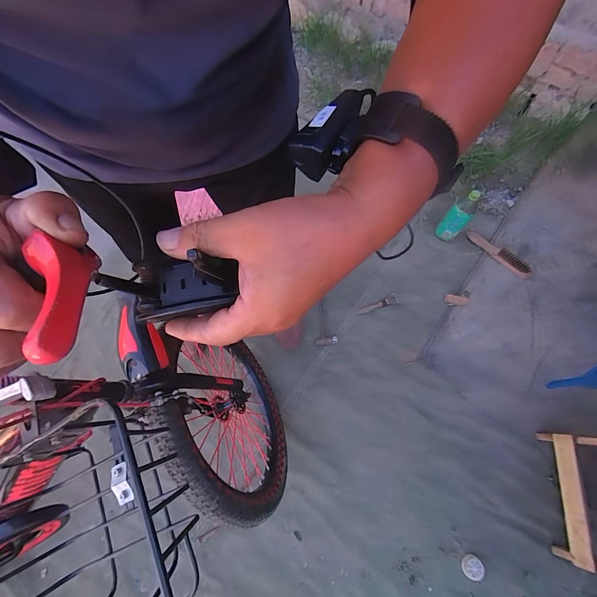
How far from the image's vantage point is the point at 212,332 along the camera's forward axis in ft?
0.660

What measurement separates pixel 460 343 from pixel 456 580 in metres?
0.620

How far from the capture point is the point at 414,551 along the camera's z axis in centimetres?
79.5

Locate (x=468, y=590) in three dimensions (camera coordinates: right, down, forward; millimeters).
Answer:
(417, 716, 755)

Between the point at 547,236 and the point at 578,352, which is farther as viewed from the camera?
the point at 547,236

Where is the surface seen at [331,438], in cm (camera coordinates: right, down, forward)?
(10.0, 41.9, 92.2)

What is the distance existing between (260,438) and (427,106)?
83.5 centimetres

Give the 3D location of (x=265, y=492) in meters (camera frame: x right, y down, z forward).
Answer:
(-0.071, 0.418, 0.662)

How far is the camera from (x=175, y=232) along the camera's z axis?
193 mm

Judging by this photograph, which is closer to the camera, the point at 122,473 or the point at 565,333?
the point at 122,473

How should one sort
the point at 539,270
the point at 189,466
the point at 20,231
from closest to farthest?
the point at 20,231, the point at 189,466, the point at 539,270

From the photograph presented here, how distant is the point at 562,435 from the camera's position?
2.591ft

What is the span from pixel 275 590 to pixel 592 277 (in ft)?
4.411

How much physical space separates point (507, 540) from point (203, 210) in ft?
3.991

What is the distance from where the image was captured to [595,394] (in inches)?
30.73

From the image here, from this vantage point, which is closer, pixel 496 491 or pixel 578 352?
pixel 496 491

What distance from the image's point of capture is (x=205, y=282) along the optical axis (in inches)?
8.58

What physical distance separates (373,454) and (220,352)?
1.737 ft

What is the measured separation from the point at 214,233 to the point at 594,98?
1880 mm

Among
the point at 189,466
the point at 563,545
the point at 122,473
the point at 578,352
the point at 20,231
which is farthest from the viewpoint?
the point at 578,352

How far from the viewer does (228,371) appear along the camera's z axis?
0.868m

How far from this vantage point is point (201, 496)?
51.0 centimetres

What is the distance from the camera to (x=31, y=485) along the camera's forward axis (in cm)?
52.2
